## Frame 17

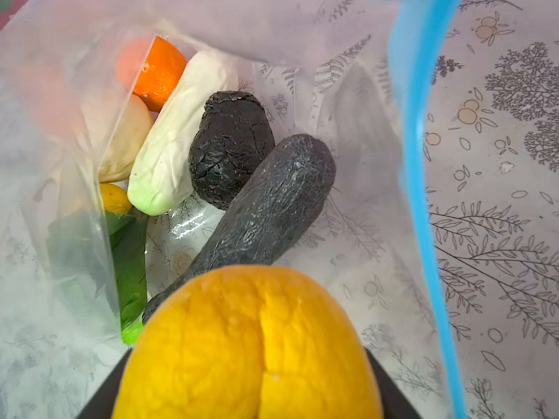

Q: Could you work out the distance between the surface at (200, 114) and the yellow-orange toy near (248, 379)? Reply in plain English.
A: Around 203 millimetres, point to point.
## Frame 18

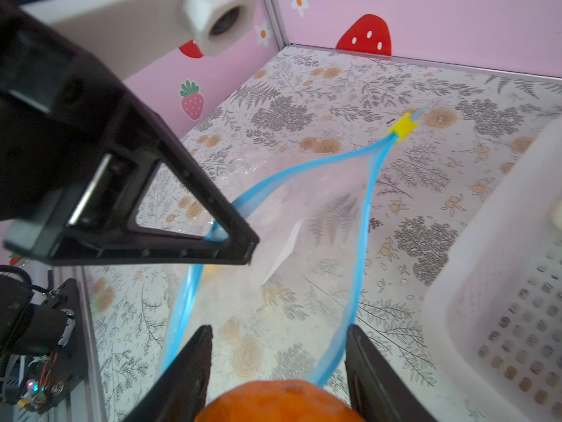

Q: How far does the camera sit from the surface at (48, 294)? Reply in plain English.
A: Roughly 426 millimetres from the viewpoint.
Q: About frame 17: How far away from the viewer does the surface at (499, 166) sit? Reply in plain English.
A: Close to 215 millimetres.
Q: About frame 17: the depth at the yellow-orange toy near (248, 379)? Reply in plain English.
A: 67 millimetres.
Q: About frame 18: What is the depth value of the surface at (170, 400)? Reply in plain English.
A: About 61 millimetres.
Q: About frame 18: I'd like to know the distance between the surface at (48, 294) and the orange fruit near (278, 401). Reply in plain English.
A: I get 547 millimetres.
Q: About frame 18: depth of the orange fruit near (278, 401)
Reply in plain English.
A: It's roughly 80 millimetres from the lens.
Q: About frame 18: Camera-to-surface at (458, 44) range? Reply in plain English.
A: Its depth is about 407 millimetres.
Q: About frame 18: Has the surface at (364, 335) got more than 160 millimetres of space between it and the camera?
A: no
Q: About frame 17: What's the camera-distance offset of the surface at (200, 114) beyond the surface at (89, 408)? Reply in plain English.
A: Something like 167 millimetres.
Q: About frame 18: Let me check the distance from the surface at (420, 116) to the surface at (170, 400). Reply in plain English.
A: My estimate is 442 millimetres.
